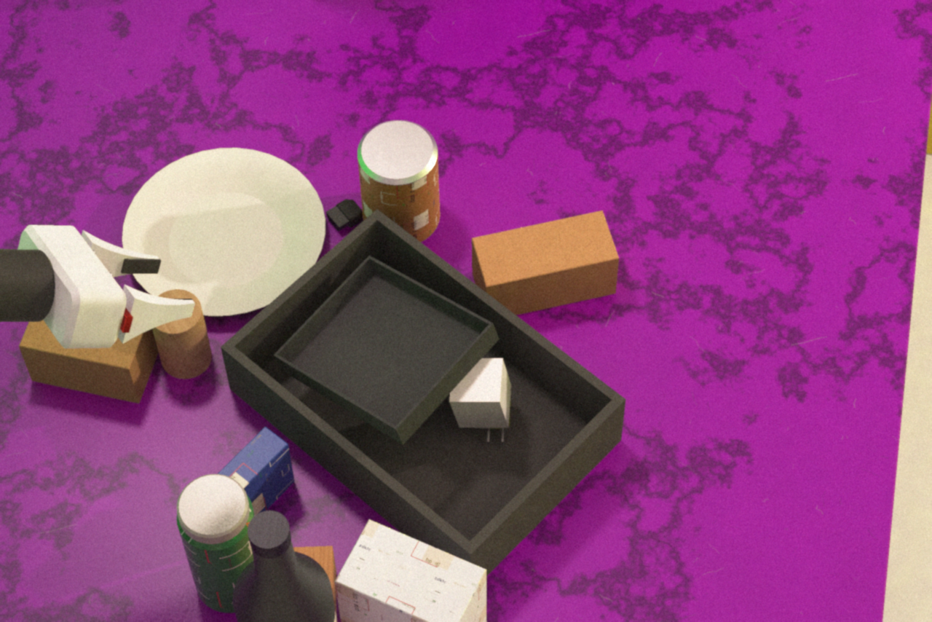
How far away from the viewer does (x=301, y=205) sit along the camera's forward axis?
1.970m

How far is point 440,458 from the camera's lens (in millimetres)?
1836

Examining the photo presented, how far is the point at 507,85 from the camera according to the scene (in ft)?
6.768

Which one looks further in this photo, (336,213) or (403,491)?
(336,213)

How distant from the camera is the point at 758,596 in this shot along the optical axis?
1.765 metres

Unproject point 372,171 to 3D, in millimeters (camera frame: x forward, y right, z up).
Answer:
(1873, -85, 127)

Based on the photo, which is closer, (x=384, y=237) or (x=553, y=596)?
(x=553, y=596)

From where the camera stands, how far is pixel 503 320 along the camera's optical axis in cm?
183.5

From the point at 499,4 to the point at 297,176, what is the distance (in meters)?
0.305

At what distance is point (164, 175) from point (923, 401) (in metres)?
1.341

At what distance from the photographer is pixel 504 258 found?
1.879 metres

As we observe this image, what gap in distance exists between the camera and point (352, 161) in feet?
6.611

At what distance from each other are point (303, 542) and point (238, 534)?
15.0cm

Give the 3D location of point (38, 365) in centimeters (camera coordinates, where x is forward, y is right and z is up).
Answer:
(185.7, -38.7, -5.0)

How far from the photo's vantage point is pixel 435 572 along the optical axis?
1611 millimetres

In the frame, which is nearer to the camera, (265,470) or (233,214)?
(265,470)

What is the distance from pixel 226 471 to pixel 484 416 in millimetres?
232

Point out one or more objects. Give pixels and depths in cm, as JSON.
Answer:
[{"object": "tray", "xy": [386, 348], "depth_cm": 182.4}, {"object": "plate", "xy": [226, 228], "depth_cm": 197.0}]
